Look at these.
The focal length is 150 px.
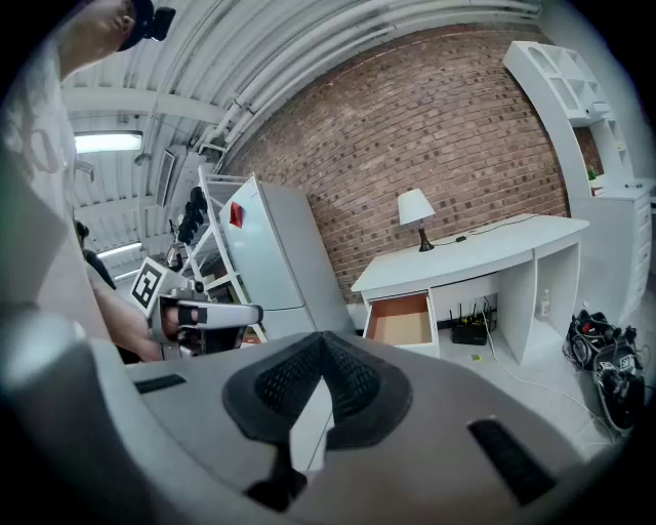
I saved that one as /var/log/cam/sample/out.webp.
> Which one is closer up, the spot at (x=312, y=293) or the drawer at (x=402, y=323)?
The drawer at (x=402, y=323)
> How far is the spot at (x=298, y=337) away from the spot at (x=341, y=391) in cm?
4.3 centimetres
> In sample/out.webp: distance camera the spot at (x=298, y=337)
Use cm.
9.5 centimetres
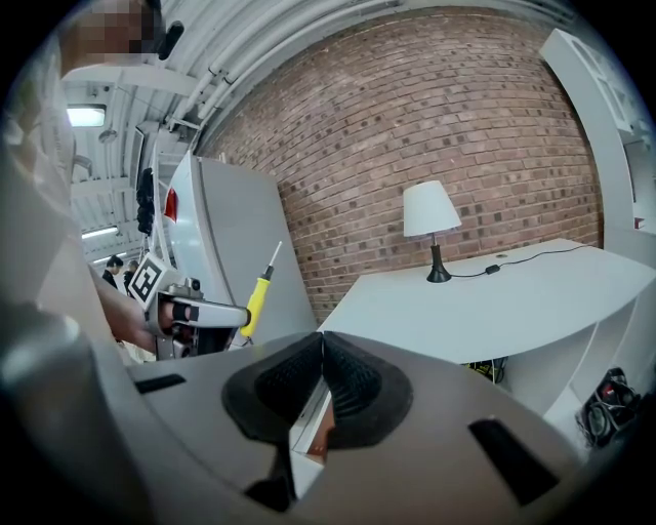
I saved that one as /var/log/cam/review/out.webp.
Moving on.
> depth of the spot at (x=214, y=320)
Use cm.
16.1 centimetres
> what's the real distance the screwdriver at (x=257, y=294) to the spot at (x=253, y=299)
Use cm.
0.9 centimetres
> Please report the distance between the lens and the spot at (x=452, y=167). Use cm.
56.5 centimetres
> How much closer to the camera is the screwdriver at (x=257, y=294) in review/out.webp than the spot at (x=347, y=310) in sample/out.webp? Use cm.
124.3 centimetres
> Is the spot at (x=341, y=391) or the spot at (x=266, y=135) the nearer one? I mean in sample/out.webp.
The spot at (x=341, y=391)
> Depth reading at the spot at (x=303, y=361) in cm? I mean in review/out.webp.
8.0 centimetres
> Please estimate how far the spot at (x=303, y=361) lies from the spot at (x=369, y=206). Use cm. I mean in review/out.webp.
83.1 centimetres
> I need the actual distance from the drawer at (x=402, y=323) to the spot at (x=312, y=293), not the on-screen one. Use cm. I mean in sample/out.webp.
59.5 centimetres
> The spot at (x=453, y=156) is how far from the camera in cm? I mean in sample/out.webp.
78.1 centimetres
